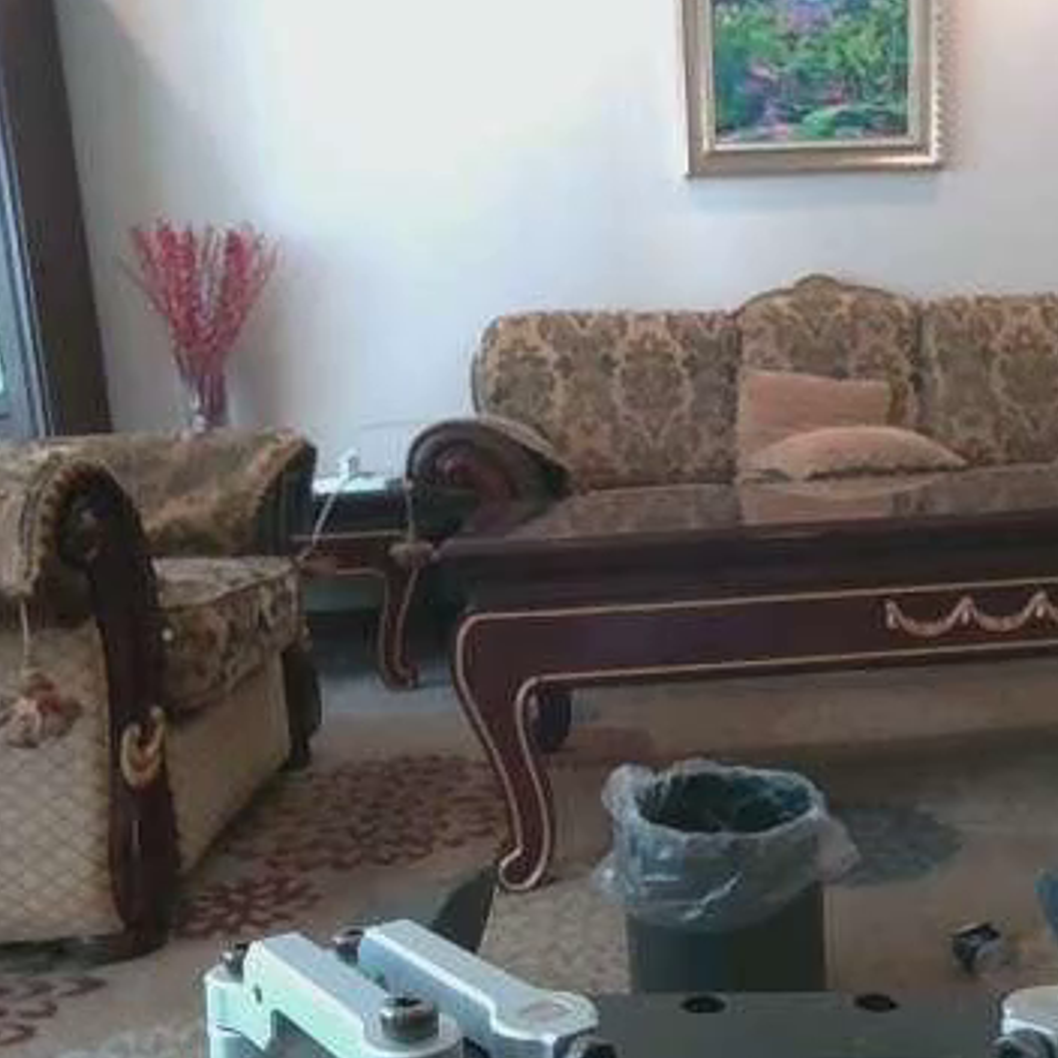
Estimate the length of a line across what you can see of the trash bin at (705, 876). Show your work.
True span ~ 24.2 cm
Opposite edges: (599, 876), (834, 876)
Apparent span = 834 - 599 = 235 px
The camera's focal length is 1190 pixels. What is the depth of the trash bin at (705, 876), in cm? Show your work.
Depth = focal length * true span / apparent span = 1190 * 24.2 / 235 = 122.5 cm
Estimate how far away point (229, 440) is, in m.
2.271
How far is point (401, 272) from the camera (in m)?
3.600
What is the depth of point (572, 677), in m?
1.673
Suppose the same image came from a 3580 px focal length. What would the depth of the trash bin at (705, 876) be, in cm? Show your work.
Depth = focal length * true span / apparent span = 3580 * 24.2 / 235 = 368.7 cm
